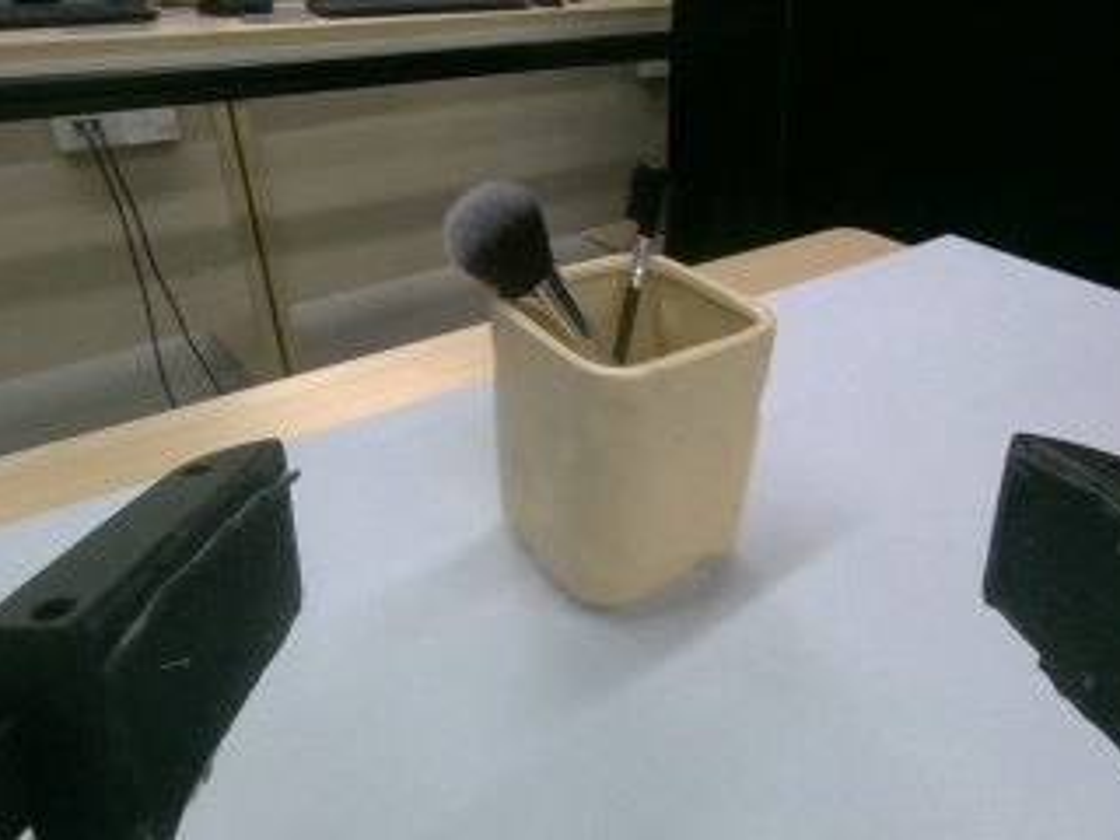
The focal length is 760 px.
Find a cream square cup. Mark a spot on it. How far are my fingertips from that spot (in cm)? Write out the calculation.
Where the fingertips would meet: at (638, 464), depth ≈ 11.2 cm
Cream square cup: at (631, 449), depth ≈ 24.2 cm
Forward = object depth − fingertip depth = 24.2 − 11.2 = 13.0 cm
Right of the fingertips ≈ 1.0 cm
Down from the fingertips ≈ 0.3 cm
Total distance = √(forward² + right² + down²) = √(13.0² + 1.0² + 0.3²) = 13.0 cm
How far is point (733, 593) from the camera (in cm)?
30.0
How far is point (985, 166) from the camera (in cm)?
106.6
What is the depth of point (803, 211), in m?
1.458
